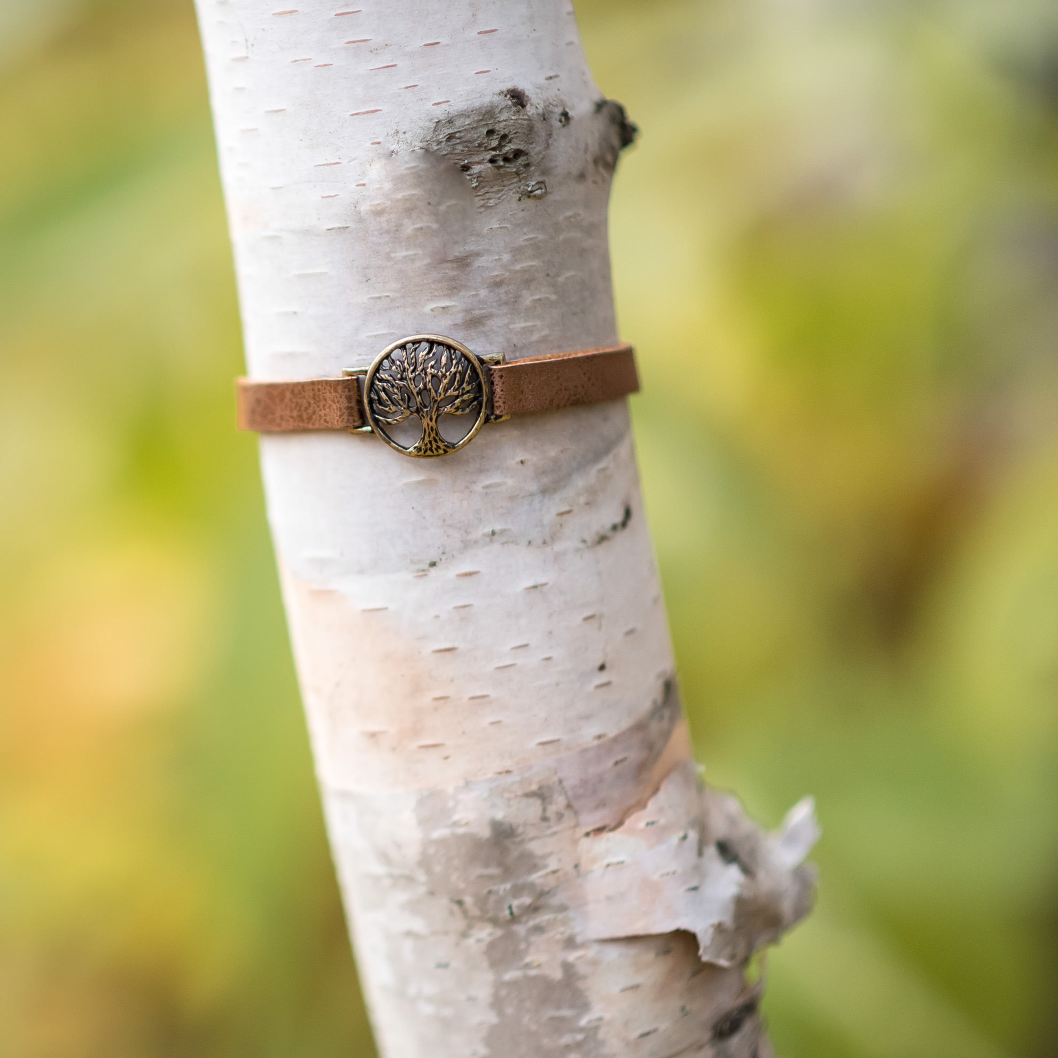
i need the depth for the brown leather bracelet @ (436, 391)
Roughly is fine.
Approx. 10 inches.

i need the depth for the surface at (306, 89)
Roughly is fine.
Approx. 10 inches.

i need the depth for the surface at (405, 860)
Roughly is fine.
Approx. 10 inches.

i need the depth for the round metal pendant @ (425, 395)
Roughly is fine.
Approx. 10 inches.

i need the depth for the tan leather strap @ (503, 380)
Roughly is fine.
Approx. 10 inches.

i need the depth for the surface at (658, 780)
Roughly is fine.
Approx. 11 inches.

